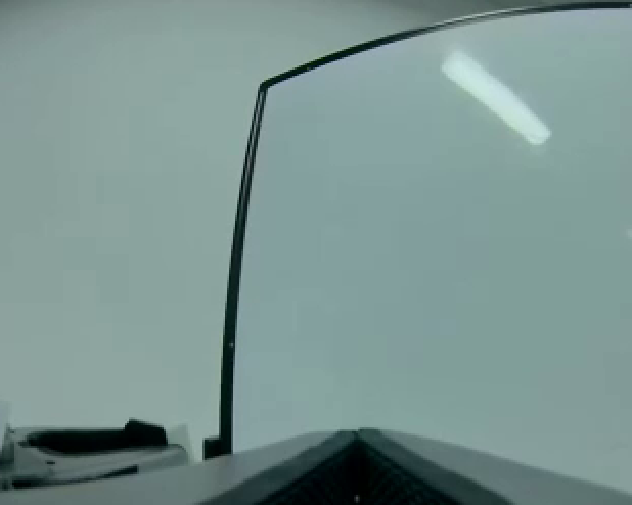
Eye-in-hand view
Which is closest to the camera between the point at [176, 133] and the whiteboard at [581, 297]? whiteboard at [581, 297]
depth of the point at [579, 199]
Answer in cm. 23.7
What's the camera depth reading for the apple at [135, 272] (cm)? no apple visible
